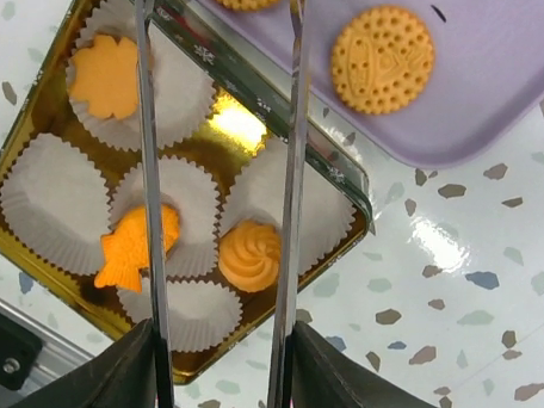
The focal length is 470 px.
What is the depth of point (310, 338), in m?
0.12
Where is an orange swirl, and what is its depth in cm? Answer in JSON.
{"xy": [251, 248], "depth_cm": 26.6}
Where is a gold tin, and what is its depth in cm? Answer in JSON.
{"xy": [233, 135], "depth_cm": 24.1}
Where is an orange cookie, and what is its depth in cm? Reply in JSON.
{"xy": [383, 54], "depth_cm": 21.9}
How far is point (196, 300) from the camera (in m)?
0.31
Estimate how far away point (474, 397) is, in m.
0.32
